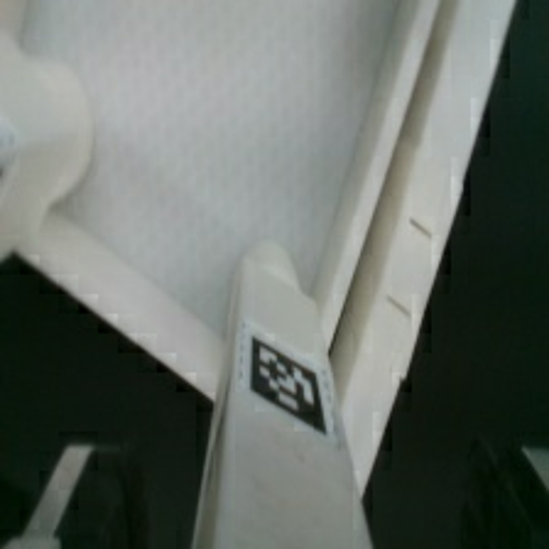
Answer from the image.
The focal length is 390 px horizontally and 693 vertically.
(1) Which one's further back, the surface at (452, 182) or the surface at (231, 268)?
A) the surface at (231, 268) B) the surface at (452, 182)
Solution: A
(2) Which one's further back, the surface at (133, 314) or the surface at (295, 398)?
A) the surface at (295, 398) B) the surface at (133, 314)
Solution: B
(3) How far does the surface at (224, 40) lie from the point of view of this shot?
A) 10.5 cm B) 17.0 cm C) 6.6 cm
Solution: B
(4) Depth estimate for the surface at (243, 133), please.
A) 17.6 cm B) 10.1 cm C) 30.8 cm D) 5.8 cm
Solution: A
(5) Distance, the surface at (231, 268) to the surface at (224, 40)?
A) 5.8 cm B) 2.7 cm C) 3.9 cm
Solution: A
(6) How far off is the surface at (461, 270) from whoever took this picture?
A) 19.3 cm B) 7.3 cm C) 11.9 cm D) 31.3 cm
Solution: A
(7) Can you measure the surface at (295, 398) to the surface at (452, 182)?
A) 9.6 cm B) 15.4 cm
Solution: A
